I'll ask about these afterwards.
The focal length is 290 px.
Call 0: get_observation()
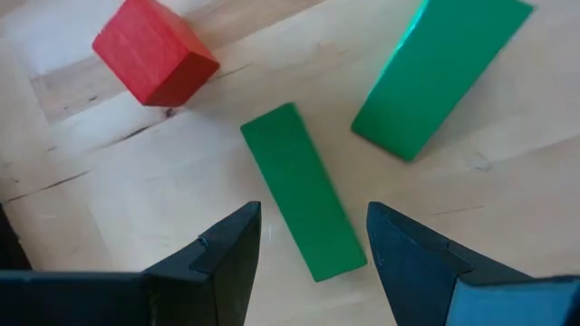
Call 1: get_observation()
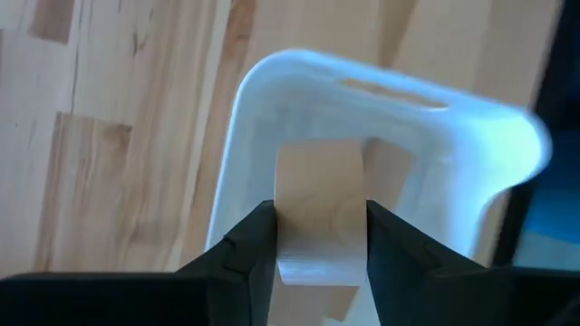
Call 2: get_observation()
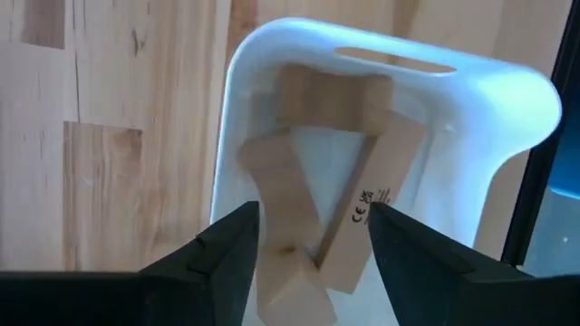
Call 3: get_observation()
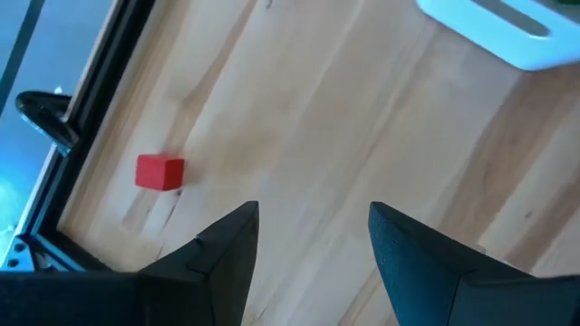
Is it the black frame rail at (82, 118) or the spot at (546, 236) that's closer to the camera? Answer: the spot at (546, 236)
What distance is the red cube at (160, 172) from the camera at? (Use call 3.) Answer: 26.2 cm
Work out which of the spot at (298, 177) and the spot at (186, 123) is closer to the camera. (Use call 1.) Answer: the spot at (298, 177)
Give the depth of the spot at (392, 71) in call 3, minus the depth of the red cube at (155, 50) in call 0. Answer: 13.9 cm
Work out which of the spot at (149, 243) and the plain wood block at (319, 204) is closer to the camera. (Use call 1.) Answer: the plain wood block at (319, 204)
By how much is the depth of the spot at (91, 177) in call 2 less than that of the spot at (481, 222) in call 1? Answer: 4.8 cm
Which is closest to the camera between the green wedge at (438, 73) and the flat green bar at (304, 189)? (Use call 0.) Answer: the green wedge
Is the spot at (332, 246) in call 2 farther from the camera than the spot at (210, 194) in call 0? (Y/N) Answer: Y
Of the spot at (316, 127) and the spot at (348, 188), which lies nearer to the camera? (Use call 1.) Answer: the spot at (348, 188)
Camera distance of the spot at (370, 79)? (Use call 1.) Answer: 19.7 cm
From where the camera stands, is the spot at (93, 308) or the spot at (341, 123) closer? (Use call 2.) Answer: the spot at (93, 308)
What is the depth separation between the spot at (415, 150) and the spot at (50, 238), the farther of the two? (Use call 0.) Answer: 4.2 cm
